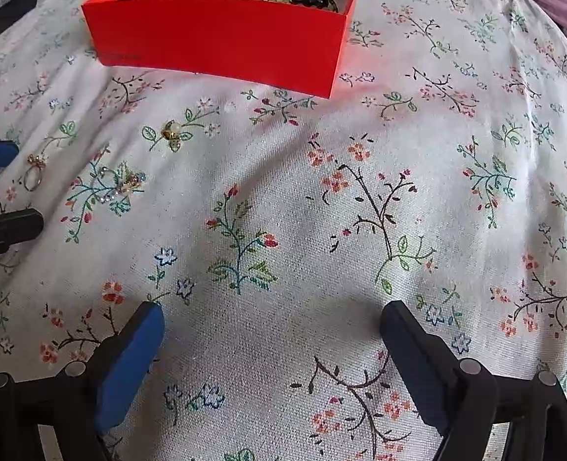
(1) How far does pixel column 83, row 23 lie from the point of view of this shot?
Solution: It's roughly 205 millimeters from the lens.
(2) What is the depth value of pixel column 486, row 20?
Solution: The camera is 225 millimeters from pixel column 486, row 20.
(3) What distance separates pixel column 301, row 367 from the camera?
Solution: 104 millimeters.
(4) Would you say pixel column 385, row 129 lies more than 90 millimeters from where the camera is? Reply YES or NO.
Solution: YES.
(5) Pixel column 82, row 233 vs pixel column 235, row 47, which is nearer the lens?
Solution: Pixel column 82, row 233 sits closer.
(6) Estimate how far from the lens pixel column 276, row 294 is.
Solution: I'd estimate 118 millimeters.
